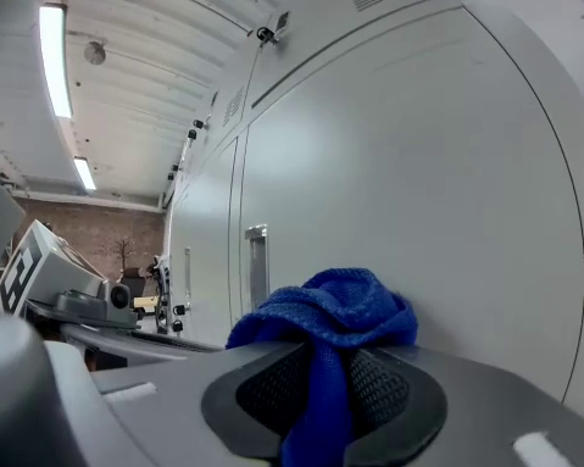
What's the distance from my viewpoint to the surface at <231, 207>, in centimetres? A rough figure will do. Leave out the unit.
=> 24
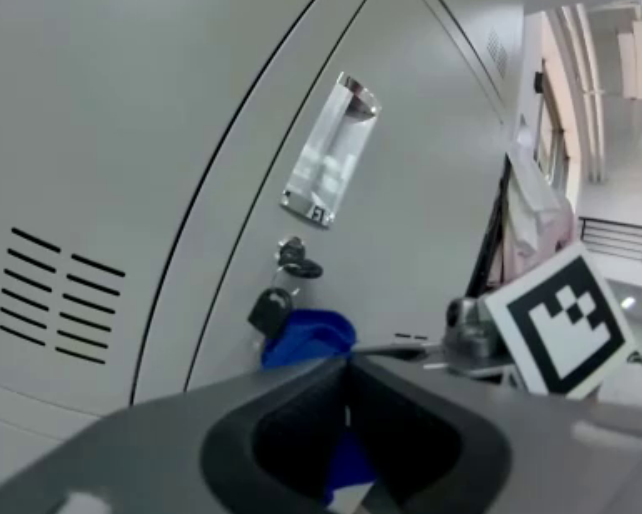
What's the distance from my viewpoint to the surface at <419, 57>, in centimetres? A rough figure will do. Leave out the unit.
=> 18
